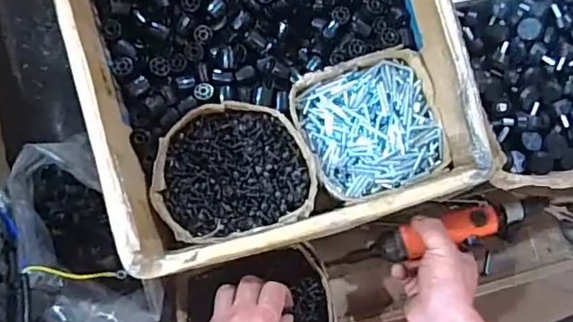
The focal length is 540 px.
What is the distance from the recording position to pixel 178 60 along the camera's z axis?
0.601 metres

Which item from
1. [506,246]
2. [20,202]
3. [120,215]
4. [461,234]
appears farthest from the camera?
[506,246]

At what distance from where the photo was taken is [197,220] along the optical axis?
0.585 m

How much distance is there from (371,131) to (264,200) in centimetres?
14.2

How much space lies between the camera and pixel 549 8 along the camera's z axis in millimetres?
623

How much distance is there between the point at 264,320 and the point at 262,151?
0.585 ft

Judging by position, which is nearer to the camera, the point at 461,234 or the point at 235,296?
the point at 235,296

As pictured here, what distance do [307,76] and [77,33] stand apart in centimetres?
23.1

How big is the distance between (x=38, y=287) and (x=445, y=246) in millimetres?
418

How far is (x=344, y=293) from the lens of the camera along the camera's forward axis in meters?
0.691

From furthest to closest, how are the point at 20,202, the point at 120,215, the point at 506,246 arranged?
the point at 506,246
the point at 20,202
the point at 120,215

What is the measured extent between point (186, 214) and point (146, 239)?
6.1 cm

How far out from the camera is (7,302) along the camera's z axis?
0.563m

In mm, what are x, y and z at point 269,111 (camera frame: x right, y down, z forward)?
(-16, -54, 584)

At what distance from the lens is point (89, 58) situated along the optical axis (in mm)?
494

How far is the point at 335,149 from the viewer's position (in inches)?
23.36

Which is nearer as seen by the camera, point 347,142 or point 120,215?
point 120,215

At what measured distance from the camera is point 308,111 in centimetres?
60.4

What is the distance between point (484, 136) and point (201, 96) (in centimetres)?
30.4

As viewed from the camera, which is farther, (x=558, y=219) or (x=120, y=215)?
(x=558, y=219)

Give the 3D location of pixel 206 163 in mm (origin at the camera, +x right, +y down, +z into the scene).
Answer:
(-84, 3, 596)

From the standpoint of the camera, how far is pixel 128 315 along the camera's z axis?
0.602 m

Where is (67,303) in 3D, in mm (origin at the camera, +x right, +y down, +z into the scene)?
(-224, 148, 591)
